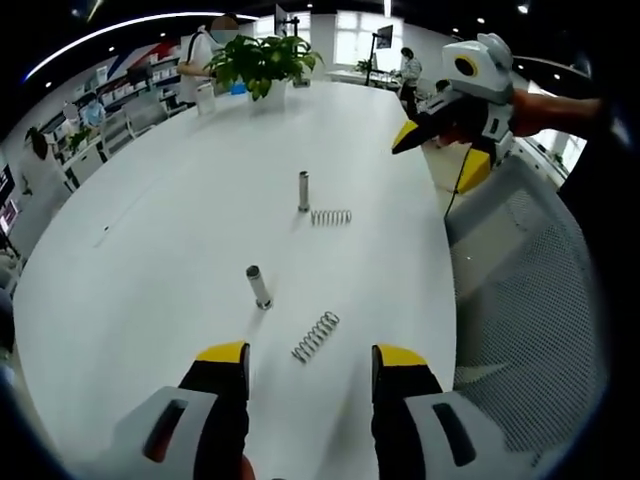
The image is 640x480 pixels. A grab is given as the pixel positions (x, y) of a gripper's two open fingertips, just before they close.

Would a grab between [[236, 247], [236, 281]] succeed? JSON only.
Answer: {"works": false, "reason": "misses"}

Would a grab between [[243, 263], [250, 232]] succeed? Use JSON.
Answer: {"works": false, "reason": "misses"}

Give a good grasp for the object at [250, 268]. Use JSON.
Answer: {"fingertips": [[236, 295], [284, 285]]}

